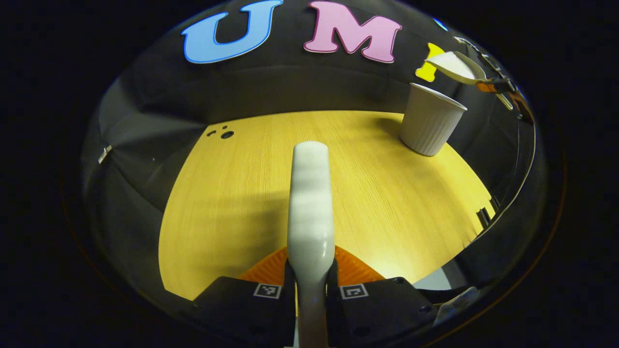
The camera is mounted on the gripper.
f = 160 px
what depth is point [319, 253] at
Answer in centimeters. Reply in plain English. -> Around 9.6 cm.
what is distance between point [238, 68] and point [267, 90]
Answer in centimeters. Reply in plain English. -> Estimated: 16.4 cm.
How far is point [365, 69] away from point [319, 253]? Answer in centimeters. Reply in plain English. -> Roughly 66.7 cm.
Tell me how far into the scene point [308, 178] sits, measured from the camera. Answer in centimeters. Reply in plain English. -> Maybe 12.9 cm.
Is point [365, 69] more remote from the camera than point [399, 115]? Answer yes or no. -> No
